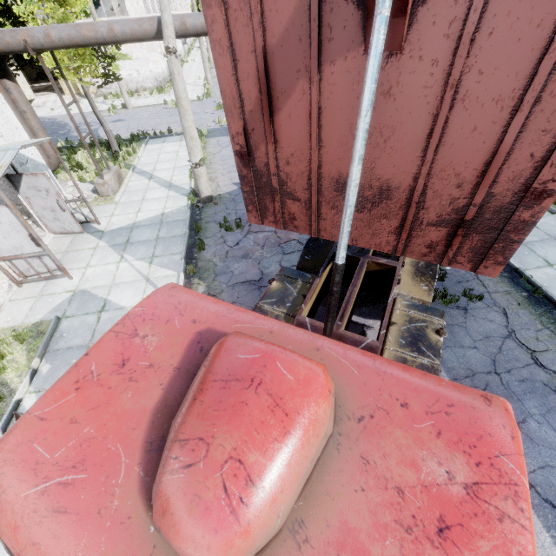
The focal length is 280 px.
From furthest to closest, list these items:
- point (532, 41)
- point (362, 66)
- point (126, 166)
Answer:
point (126, 166) > point (362, 66) > point (532, 41)

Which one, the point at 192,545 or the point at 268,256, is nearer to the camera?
the point at 192,545

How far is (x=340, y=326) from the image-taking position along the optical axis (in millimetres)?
4484

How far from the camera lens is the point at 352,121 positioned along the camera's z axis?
2508 millimetres

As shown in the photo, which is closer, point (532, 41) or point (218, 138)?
point (532, 41)

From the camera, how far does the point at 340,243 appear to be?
9.01 ft

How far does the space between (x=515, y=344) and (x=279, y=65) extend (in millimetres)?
6951

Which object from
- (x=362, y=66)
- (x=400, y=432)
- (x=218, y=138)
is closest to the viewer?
(x=400, y=432)

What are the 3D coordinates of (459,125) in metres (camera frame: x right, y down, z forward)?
(1.43, -1.21, 2.20)

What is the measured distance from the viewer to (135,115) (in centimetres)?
2130

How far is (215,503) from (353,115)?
287 cm

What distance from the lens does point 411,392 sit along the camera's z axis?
5.49ft

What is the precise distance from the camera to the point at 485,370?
5559 mm

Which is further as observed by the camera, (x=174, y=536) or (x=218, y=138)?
(x=218, y=138)

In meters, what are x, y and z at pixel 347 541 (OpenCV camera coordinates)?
(0.30, 1.15, 1.22)

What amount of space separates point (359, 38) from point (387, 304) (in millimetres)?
3700

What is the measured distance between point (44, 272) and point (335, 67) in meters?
10.0

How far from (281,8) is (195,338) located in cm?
260

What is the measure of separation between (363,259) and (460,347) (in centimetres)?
288

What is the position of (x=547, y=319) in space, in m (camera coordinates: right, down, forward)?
(6.10, 0.93, 6.29)

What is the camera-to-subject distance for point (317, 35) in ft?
7.06

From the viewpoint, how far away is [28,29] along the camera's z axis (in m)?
8.37

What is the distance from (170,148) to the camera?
1562 cm
